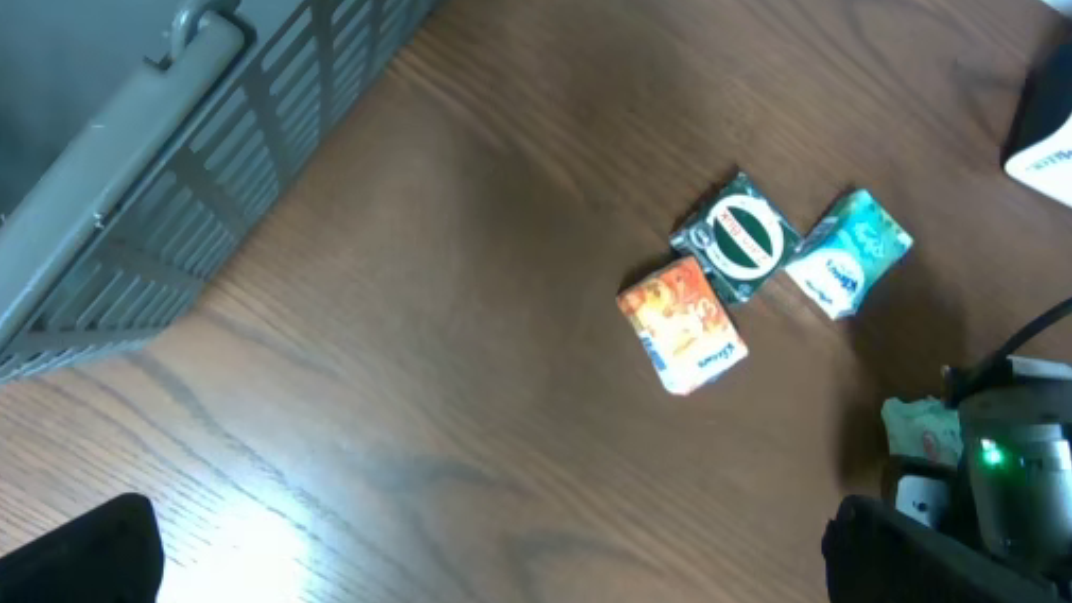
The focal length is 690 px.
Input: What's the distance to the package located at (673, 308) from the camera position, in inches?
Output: 16.9 in
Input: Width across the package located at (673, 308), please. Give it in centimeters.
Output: 5.4 cm
